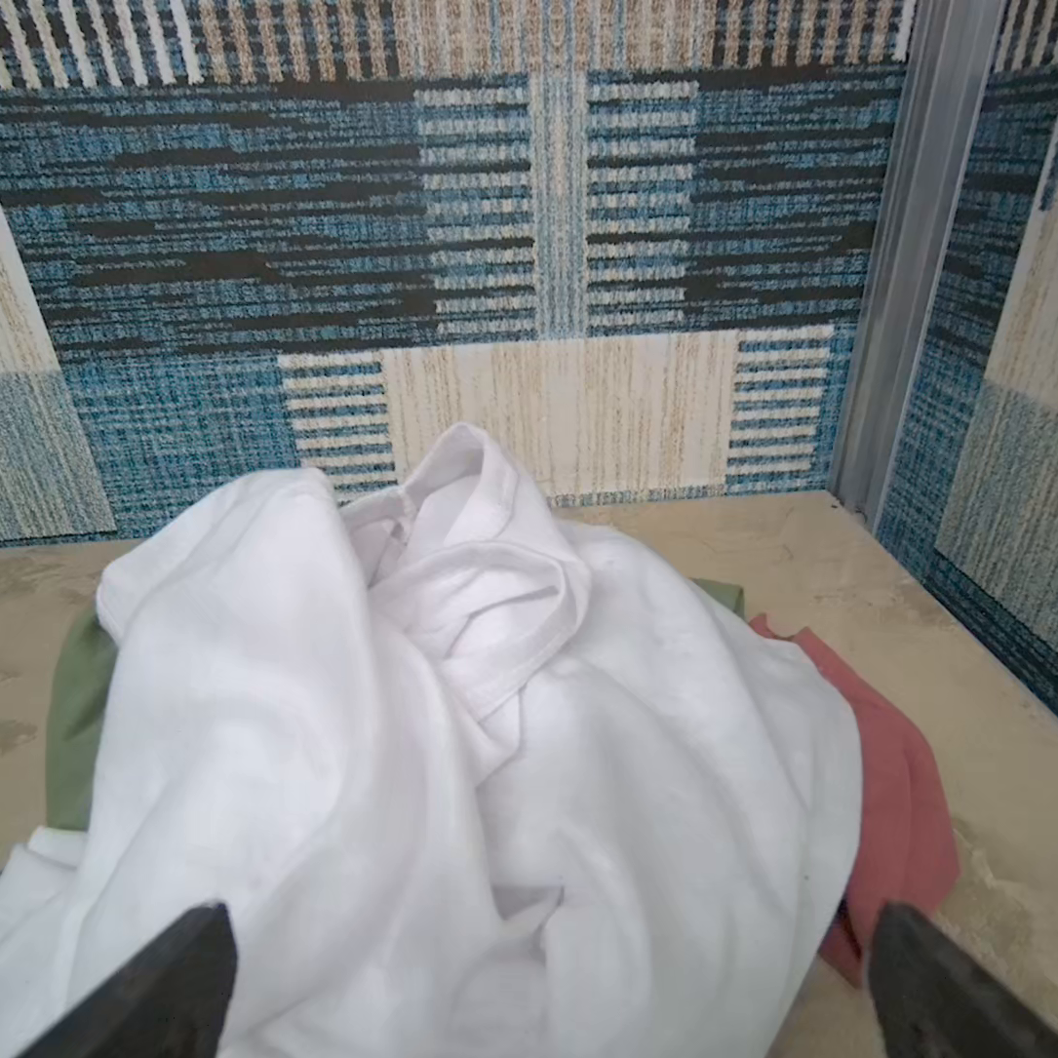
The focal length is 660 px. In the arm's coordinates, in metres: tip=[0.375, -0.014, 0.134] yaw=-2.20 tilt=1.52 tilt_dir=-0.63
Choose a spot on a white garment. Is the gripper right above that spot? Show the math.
White garment: at (497, 782)
Where the gripper would land: below the image
Error right in the image ≈ -0.012 m
Error up in the image ≈ 0.061 m
Image right, in the arm's axes = (cos(yaw), sin(yaw)) = (cos(-2.20), sin(-2.20)) = (-0.589, -0.808)
Image up, in the arm's axes = (-sin(yaw), cos(yaw)) = (0.808, -0.589)
Move = error right × image right + error up × image up = -0.012 × (-0.589, -0.808) + 0.061 × (0.808, -0.589) = (0.056, -0.026) m
Target = tip + move = (0.375, -0.014) + (0.056, -0.026) = (0.431, -0.040) m
Length of the move = √(0.056² + (-0.026)²) = 0.062 m
Lined up (within 0.02 m)? 0.062 ≥ 0.02, so no
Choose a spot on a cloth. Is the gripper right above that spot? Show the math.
Cloth: at (907, 835)
Where the gripper would land: below the image
Error right in the image ≈ 0.119 m
Error up in the image ≈ 0.094 m
Image right, in the arm's axes = (cos(yaw), sin(yaw)) = (cos(-2.20), sin(-2.20)) = (-0.589, -0.808)
Image up, in the arm's axes = (-sin(yaw), cos(yaw)) = (0.808, -0.589)
Move = error right × image right + error up × image up = 0.119 × (-0.589, -0.808) + 0.094 × (0.808, -0.589) = (0.006, -0.152) m
Target = tip + move = (0.375, -0.014) + (0.006, -0.152) = (0.381, -0.166) m
Length of the move = √(0.006² + (-0.152)²) = 0.152 m
Lined up (within 0.02 m)? 0.152 ≥ 0.02, so no
